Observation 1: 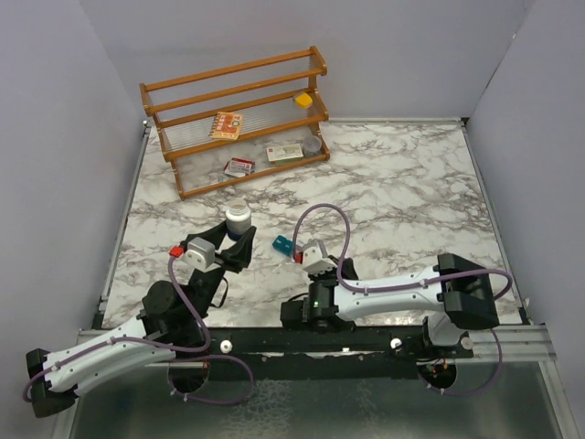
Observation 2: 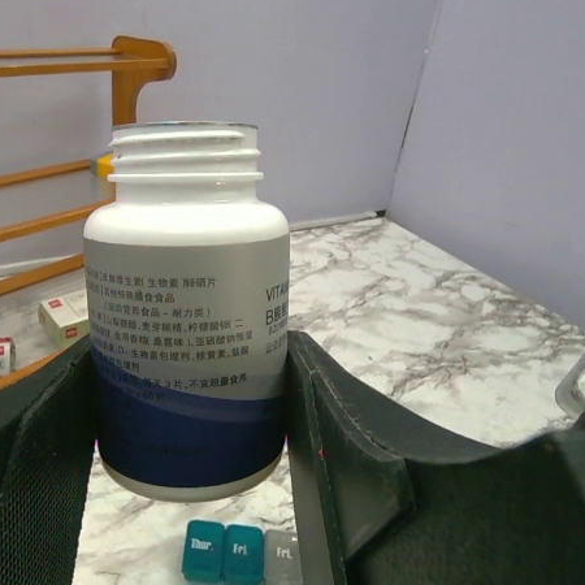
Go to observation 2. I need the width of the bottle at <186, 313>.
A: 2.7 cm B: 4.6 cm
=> B
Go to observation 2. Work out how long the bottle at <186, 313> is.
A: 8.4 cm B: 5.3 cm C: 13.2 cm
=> A
